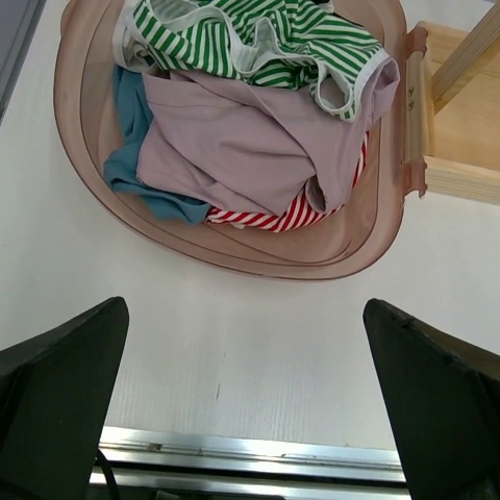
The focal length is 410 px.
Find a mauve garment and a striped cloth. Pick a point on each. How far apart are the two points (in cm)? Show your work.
Mauve garment: at (230, 145), depth ≈ 37.7 cm
Striped cloth: at (284, 44), depth ≈ 42.4 cm
Difference in the image plane ≈ 13.1 cm
Depth difference = 42.4 - 37.7 = 4.7 cm
Distance = √(difference in the image plane² + depth difference²) = √(13.1² + 4.7²) = 13.9 cm
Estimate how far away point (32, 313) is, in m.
0.400
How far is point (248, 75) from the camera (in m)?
0.384
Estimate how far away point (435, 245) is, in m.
0.504
